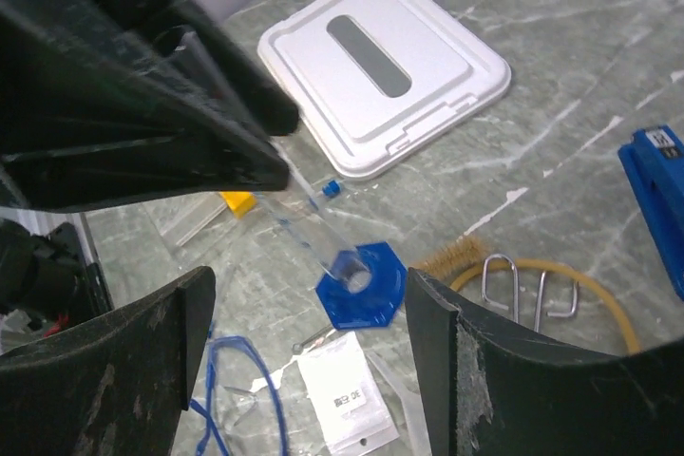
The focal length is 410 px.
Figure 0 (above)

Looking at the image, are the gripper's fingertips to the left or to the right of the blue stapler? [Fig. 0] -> Left.
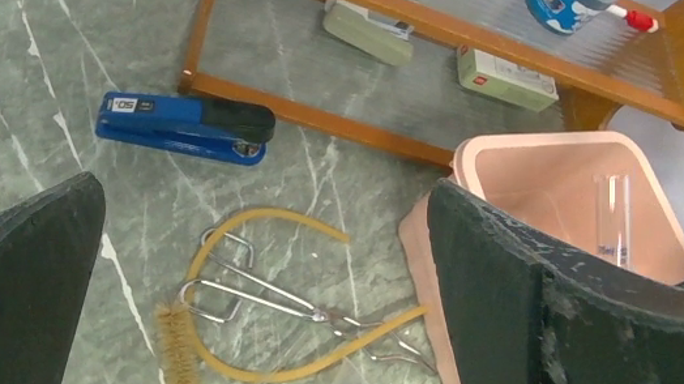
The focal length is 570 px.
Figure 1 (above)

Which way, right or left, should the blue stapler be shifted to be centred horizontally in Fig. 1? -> Right.
